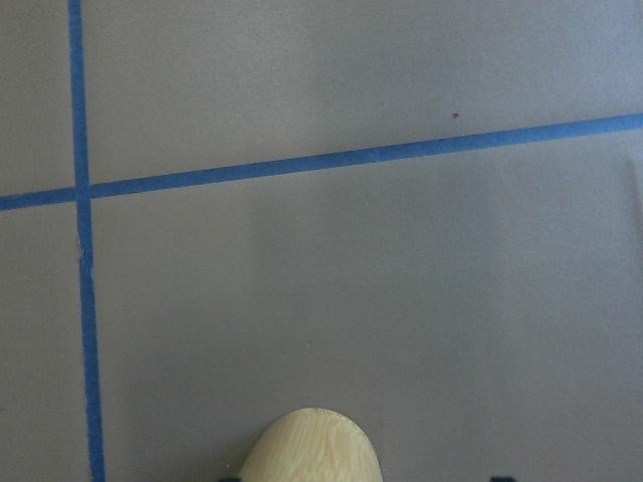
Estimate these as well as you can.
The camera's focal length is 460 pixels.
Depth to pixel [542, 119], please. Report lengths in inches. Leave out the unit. 12.4
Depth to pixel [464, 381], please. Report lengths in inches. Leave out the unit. 11.7
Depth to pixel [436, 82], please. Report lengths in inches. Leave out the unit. 12.6
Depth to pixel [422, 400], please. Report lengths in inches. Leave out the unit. 11.7
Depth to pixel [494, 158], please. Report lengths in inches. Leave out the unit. 12.3
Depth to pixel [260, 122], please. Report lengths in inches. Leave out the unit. 12.7
